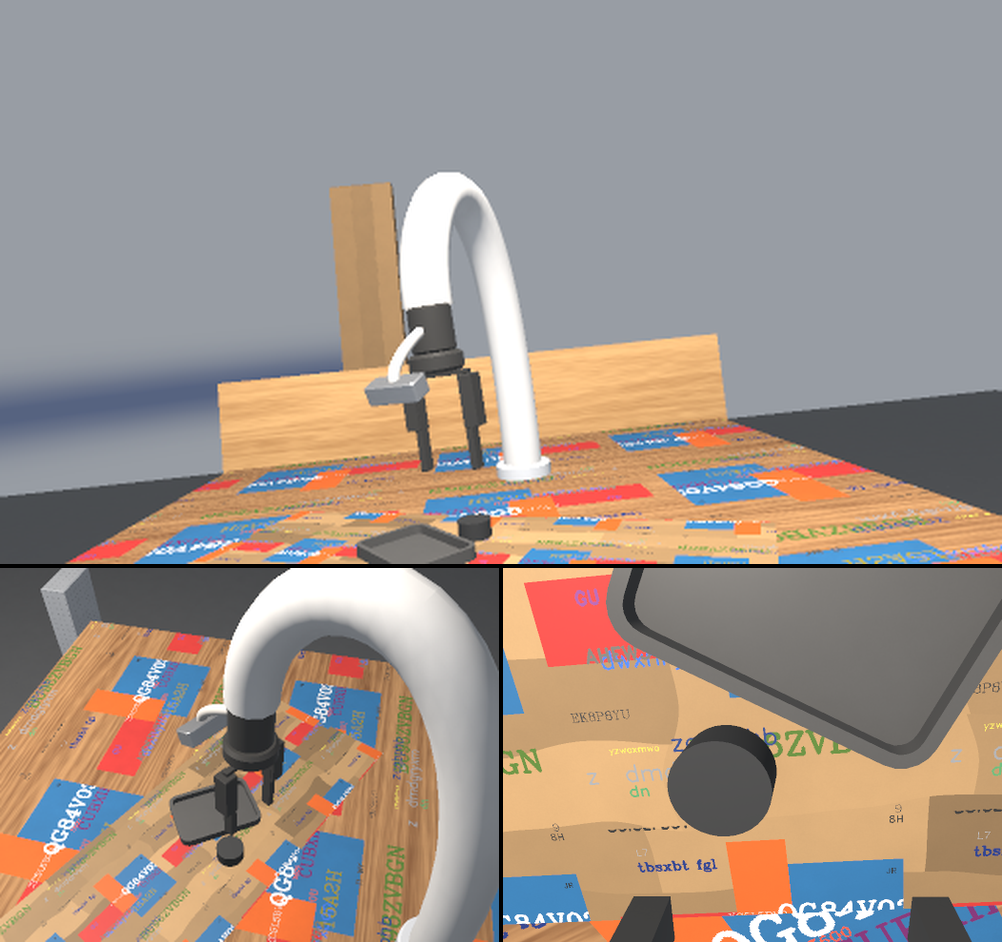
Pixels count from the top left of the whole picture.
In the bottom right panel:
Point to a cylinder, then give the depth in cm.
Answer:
(723, 781), 16.9 cm

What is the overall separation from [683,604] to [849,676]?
2.60 inches

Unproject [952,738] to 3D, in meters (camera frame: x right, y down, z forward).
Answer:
(0.080, -0.007, 0.171)

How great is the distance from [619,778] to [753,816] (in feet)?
0.211

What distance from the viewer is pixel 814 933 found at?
21.6 centimetres

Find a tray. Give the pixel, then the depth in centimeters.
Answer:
(832, 622), 15.9 centimeters

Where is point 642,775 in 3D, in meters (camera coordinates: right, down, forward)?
(-0.047, 0.009, 0.196)

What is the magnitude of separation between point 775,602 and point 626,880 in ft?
0.476

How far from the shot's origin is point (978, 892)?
7.66 inches

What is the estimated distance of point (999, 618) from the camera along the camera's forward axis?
143mm

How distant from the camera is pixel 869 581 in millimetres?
153

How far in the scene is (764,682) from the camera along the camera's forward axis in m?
0.171

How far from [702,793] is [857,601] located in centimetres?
9.1

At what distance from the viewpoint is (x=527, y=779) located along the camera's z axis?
205 millimetres

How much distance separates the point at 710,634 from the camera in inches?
6.60

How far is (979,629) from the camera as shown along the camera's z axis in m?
0.153
